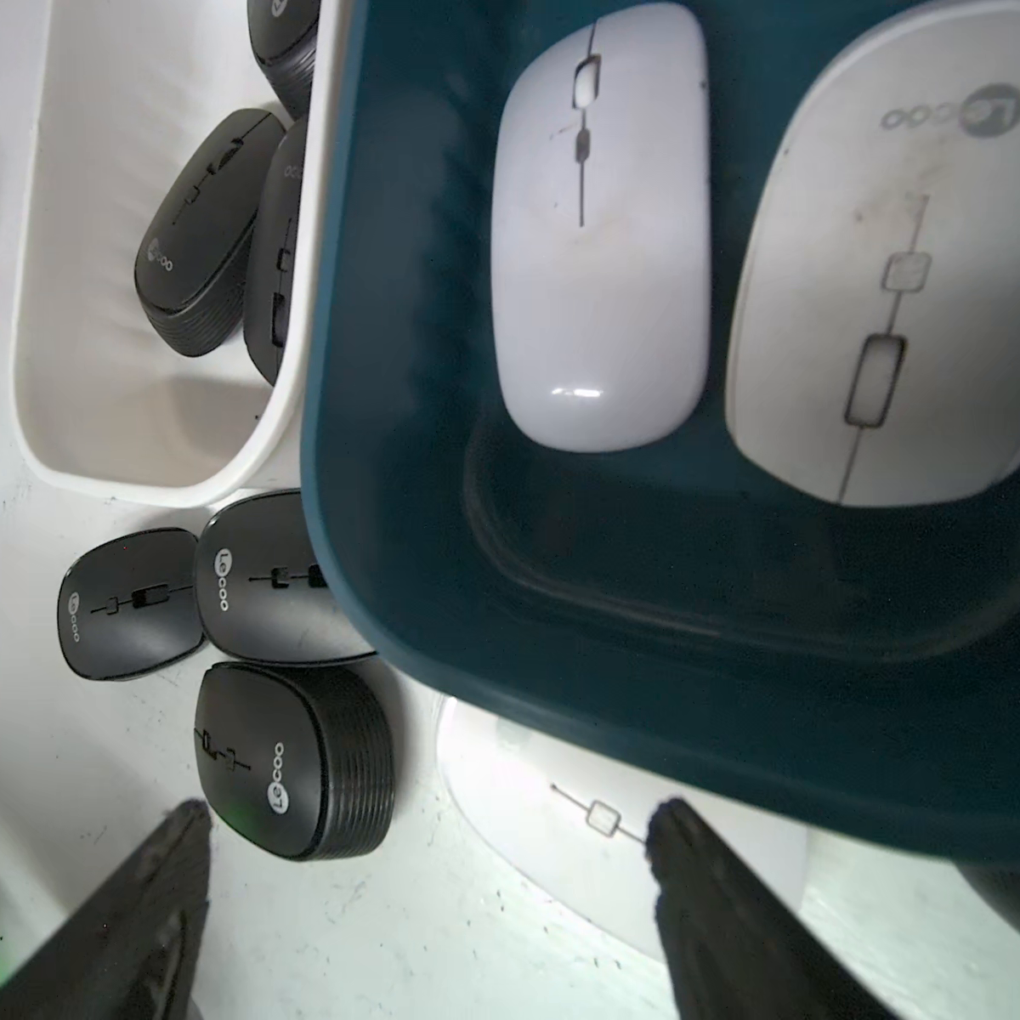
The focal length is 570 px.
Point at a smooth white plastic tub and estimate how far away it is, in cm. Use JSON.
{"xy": [139, 422], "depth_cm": 25.6}
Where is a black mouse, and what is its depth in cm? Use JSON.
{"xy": [127, 618], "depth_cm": 24.4}
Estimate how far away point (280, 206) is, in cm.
19.7
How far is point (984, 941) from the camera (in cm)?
12.1
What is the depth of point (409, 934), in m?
0.193
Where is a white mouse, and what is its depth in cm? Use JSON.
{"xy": [603, 125], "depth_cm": 14.5}
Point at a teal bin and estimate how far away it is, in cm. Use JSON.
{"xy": [966, 682], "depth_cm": 11.0}
